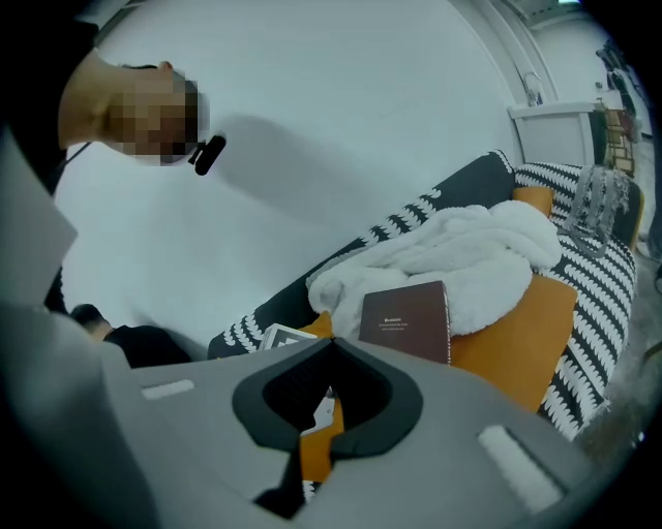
Question: Find the depth of the spot at (213, 213).
Answer: The camera is 36.7 centimeters from the spot at (213, 213).

Question: At what distance from the camera does the spot at (216, 274) appear?
Answer: About 42.8 centimeters.

Question: Depth order question: does the spot at (422, 179) come after the spot at (338, 126) going away from the camera?
Answer: Yes

Question: Looking at this photo, what's the depth of the spot at (329, 251)?
Answer: The depth is 47.5 centimeters.

